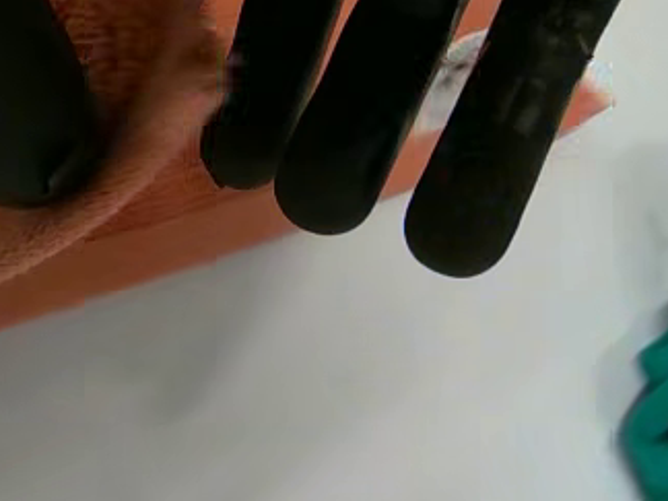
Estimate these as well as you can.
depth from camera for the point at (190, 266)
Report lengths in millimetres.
around 226 mm
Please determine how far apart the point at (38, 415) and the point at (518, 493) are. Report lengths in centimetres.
around 16.4 cm
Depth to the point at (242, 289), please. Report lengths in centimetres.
around 23.4 cm
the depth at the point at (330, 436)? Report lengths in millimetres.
around 241 mm
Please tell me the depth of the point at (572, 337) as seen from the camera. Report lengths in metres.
around 0.312 m
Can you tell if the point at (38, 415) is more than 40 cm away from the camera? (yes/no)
no
